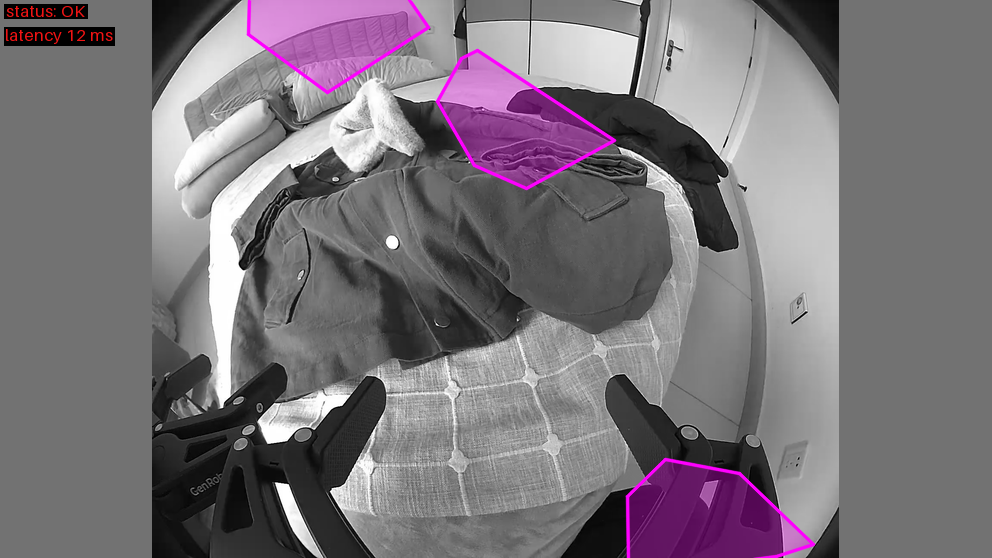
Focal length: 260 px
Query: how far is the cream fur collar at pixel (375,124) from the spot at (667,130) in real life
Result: 0.49 m
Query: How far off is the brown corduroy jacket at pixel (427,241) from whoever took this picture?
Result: 0.20 m
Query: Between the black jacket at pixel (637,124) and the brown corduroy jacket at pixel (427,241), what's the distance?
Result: 0.43 m
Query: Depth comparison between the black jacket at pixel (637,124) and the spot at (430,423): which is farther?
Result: the black jacket at pixel (637,124)
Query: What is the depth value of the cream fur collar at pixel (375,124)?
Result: 0.33 m
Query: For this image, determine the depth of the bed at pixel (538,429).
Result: 0.17 m
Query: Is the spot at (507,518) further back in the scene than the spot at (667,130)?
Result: nope
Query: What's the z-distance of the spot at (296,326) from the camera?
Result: 0.21 m
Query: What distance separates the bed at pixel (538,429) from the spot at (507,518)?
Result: 0.07 m
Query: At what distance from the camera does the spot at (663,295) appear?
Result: 0.25 m
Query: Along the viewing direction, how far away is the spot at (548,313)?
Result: 0.22 m
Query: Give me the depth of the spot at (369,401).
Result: 0.09 m
